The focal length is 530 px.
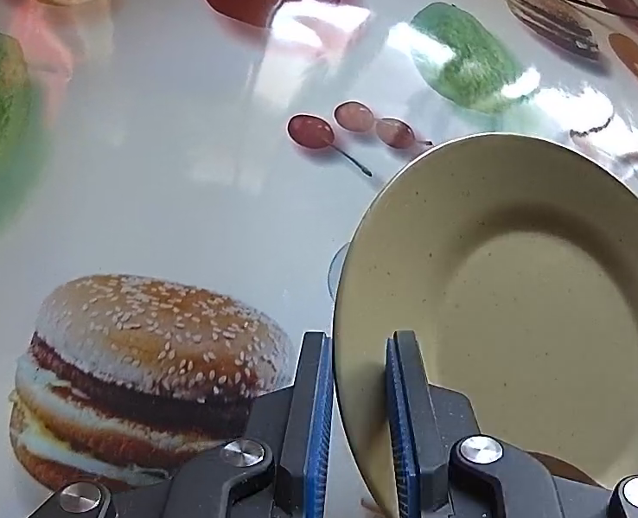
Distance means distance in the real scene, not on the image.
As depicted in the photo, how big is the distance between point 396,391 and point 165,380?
0.092 meters

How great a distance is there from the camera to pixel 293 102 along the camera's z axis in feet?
0.752

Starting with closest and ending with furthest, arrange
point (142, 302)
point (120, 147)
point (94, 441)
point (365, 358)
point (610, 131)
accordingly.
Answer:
1. point (365, 358)
2. point (94, 441)
3. point (142, 302)
4. point (120, 147)
5. point (610, 131)

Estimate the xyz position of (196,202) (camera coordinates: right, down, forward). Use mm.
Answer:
(-46, -21, 195)

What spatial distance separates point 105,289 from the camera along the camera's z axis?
0.561 feet

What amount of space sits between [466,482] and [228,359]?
0.368ft

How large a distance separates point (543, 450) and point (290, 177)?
0.139 metres

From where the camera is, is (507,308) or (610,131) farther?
(610,131)

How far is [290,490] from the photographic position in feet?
0.251

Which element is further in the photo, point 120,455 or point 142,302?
point 142,302

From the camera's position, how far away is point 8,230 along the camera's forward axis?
0.167 m

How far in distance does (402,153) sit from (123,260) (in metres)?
0.131

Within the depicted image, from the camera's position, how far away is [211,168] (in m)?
0.203

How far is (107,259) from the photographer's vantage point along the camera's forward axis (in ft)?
0.575

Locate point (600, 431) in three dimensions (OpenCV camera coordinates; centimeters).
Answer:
(8.8, 5.7, 14.6)

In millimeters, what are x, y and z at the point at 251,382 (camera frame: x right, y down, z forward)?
(-23, 41, 174)

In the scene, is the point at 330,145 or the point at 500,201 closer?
the point at 500,201

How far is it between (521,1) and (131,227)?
0.329 meters

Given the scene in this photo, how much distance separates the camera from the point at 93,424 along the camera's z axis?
152 millimetres

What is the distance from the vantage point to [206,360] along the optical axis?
172 millimetres

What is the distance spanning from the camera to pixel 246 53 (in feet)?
0.766

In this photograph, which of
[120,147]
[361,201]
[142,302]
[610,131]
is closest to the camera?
[142,302]

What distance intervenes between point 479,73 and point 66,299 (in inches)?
9.63
